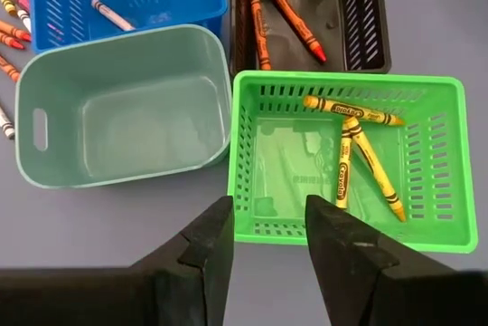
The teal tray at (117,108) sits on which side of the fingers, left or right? left
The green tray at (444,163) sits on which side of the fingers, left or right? right
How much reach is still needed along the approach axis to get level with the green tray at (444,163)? 9.2 cm
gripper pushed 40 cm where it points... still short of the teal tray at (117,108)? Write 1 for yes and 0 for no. 0
